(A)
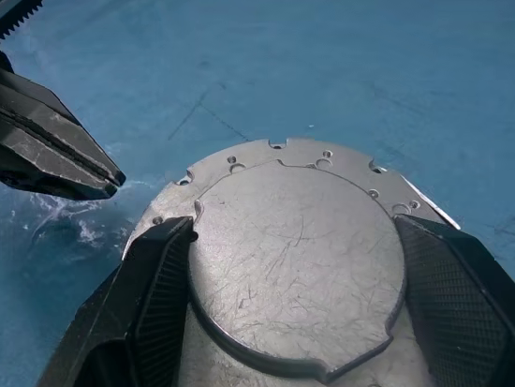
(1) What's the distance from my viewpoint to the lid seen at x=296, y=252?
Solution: Along the camera's viewing axis, the lid seen at x=296, y=252 is 9.5 cm out.
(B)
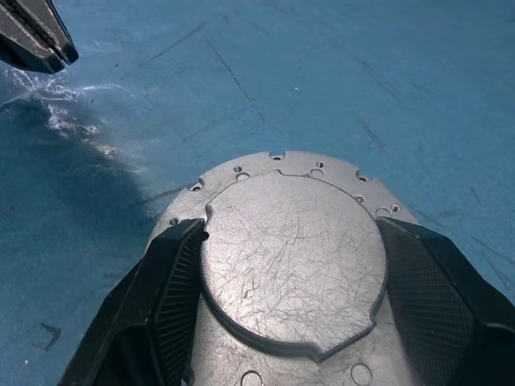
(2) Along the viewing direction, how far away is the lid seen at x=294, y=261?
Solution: From the look of it, the lid seen at x=294, y=261 is 9.1 cm from the camera.
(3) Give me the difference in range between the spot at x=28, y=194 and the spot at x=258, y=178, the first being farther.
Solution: The distance from the camera to the spot at x=28, y=194 minus the distance to the spot at x=258, y=178 comes out to 4.1 cm.
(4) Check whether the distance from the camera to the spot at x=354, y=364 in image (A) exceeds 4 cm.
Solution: Yes
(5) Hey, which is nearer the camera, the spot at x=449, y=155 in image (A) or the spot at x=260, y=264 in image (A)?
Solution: From the camera's viewpoint, the closer of the spot at x=449, y=155 in image (A) and the spot at x=260, y=264 in image (A) is the spot at x=260, y=264 in image (A).
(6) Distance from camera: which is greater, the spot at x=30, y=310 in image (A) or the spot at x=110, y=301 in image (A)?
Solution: Of the spot at x=30, y=310 in image (A) and the spot at x=110, y=301 in image (A), the more distant from the viewpoint is the spot at x=30, y=310 in image (A).
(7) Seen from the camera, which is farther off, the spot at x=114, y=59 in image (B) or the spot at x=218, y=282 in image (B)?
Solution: Between the spot at x=114, y=59 in image (B) and the spot at x=218, y=282 in image (B), the object deeper in the scene is the spot at x=114, y=59 in image (B).
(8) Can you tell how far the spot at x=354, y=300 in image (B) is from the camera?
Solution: The depth of the spot at x=354, y=300 in image (B) is 8.4 cm.
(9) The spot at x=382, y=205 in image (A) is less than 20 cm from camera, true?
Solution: Yes
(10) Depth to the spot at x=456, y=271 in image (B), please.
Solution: In camera coordinates, the spot at x=456, y=271 in image (B) has a depth of 6.8 cm.
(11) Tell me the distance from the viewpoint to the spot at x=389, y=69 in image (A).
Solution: Relative to the camera, the spot at x=389, y=69 in image (A) sits at a depth of 25.2 cm.
